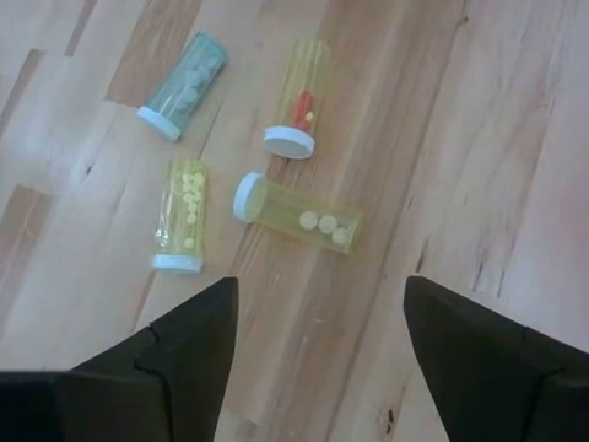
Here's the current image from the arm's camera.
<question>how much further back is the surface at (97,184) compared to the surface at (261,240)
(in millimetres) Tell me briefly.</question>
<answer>Roughly 36 mm farther from the camera.</answer>
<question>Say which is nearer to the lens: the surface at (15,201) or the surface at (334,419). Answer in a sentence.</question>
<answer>The closer one is the surface at (334,419).</answer>
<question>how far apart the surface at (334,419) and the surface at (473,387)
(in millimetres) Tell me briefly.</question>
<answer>About 132 mm.</answer>
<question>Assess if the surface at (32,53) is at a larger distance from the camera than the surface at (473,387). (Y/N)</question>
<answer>Y</answer>
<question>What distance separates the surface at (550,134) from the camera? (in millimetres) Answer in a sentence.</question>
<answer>It's 194 mm away.</answer>
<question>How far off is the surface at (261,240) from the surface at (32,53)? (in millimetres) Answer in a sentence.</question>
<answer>That's roughly 242 mm.</answer>
